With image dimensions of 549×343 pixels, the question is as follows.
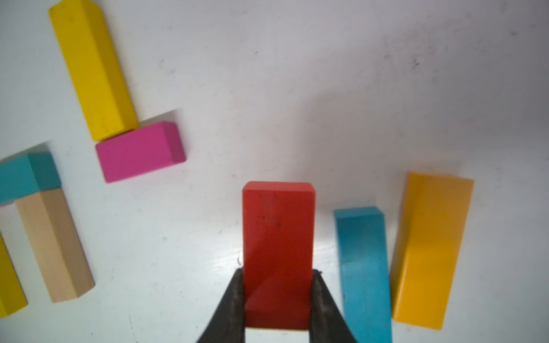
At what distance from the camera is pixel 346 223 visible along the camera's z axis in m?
0.120

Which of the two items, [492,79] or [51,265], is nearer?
[492,79]

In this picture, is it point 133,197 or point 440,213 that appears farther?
point 133,197

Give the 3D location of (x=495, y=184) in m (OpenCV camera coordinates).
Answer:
(0.137, 0.008, 0.119)

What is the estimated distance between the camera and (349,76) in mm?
123

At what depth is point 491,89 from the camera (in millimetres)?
113

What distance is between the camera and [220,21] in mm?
129

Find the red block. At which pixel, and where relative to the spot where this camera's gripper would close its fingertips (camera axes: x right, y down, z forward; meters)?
(278, 231), offset (-0.003, -0.028, -0.016)

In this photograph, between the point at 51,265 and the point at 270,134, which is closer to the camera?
the point at 270,134

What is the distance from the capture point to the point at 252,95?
0.433 feet

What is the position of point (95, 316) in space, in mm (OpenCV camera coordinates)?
(-163, 125, 176)

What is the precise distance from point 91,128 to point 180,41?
87mm

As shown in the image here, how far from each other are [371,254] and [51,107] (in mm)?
262

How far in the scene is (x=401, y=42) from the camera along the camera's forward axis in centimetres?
11.7

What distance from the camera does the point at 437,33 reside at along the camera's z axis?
4.48 inches

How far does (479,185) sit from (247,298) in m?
0.151

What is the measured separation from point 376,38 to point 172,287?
0.743 ft

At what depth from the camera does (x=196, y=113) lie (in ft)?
0.455
